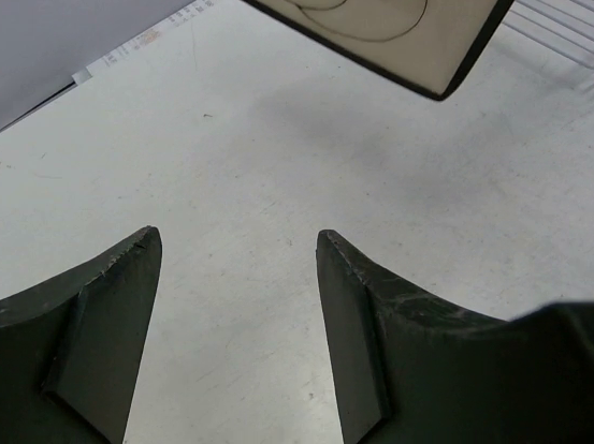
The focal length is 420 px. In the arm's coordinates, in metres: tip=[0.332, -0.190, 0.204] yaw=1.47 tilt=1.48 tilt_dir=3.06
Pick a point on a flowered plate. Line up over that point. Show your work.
Flowered plate: pixel (408, 3)
Where the gripper would land: (300, 360)
Gap right in the image ≈ 0.089 m
Gap up in the image ≈ 0.146 m
Image right, in the arm's axes = (cos(yaw), sin(yaw)) = (cos(1.47), sin(1.47)) = (0.101, 0.995)
Image up, in the arm's axes = (-sin(yaw), cos(yaw)) = (-0.995, 0.101)
Move = gap right × image right + gap up × image up = 0.089 × (0.101, 0.995) + 0.146 × (-0.995, 0.101) = (-0.136, 0.103) m
Goal = tip + move = (0.332, -0.190) + (-0.136, 0.103) = (0.196, -0.087) m
Length of the move = √((-0.136)² + 0.103²) = 0.171 m
Lined up to begin with (within 0.02 m)? 0.171 ≥ 0.02, so no
